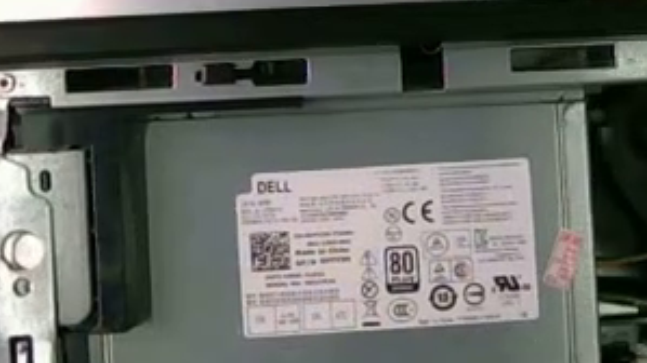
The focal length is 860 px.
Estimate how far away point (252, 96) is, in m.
0.213
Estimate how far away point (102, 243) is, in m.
0.210
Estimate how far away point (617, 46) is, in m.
0.216
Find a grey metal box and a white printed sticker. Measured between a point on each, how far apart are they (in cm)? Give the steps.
Grey metal box: pixel (191, 359), depth ~ 22.0 cm
White printed sticker: pixel (368, 247), depth ~ 22.2 cm
Offset across the image ~ 5.4 cm
Depth offset = 22.2 - 22.0 = 0.2 cm
Straight-line distance = sqrt(offset across the image**2 + depth offset**2) = sqrt(5.4**2 + 0.2**2) = 5.4 cm
